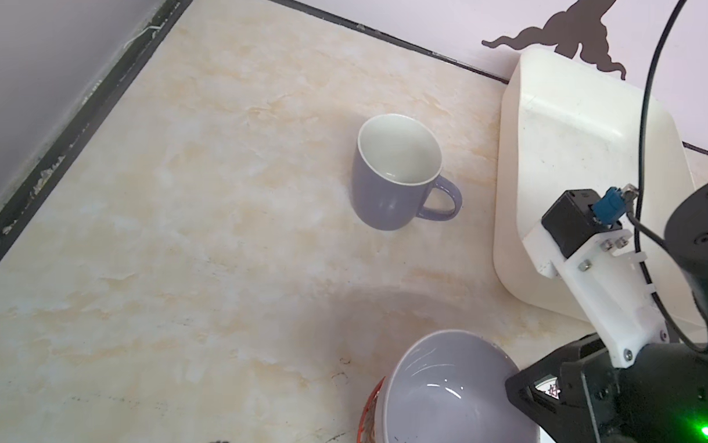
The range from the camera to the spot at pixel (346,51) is 23.1 inches.
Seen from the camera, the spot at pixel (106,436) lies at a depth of 12.2 inches.
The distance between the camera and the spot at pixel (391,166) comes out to 17.8 inches.
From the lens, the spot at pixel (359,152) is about 14.6 inches away.
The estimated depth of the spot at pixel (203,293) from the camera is 14.7 inches.
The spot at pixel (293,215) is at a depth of 16.9 inches.
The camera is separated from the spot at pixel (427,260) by 16.6 inches.
